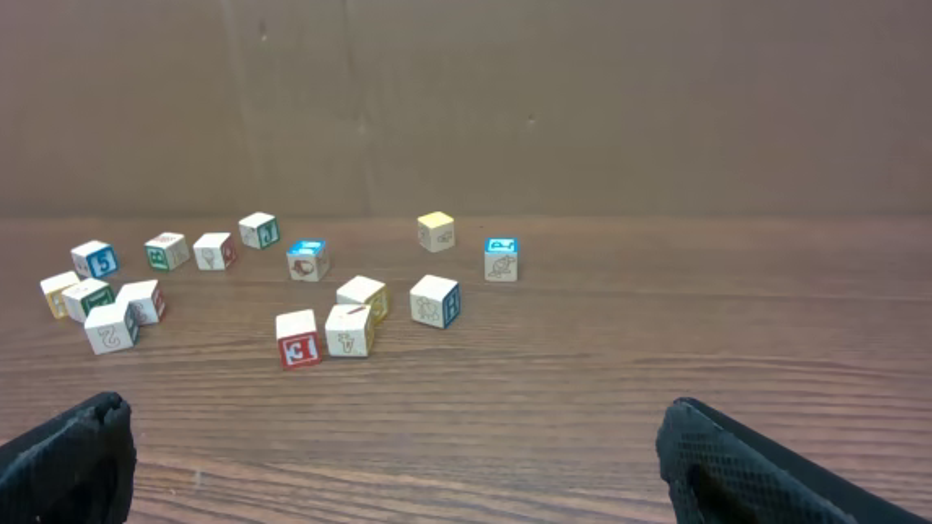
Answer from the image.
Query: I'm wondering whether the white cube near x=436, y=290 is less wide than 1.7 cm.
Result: No.
